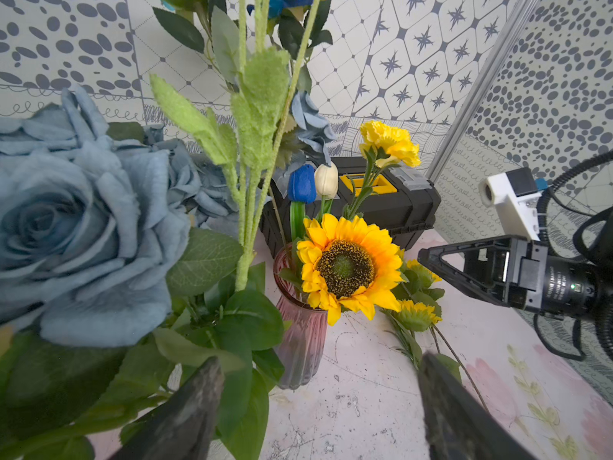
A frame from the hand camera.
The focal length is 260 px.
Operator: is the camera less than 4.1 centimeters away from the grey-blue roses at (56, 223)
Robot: No
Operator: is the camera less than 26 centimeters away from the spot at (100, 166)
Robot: Yes
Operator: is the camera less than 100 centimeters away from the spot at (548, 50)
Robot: Yes
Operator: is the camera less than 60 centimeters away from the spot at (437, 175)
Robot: No
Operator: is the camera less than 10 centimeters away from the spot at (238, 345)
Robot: No
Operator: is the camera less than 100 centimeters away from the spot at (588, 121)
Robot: Yes
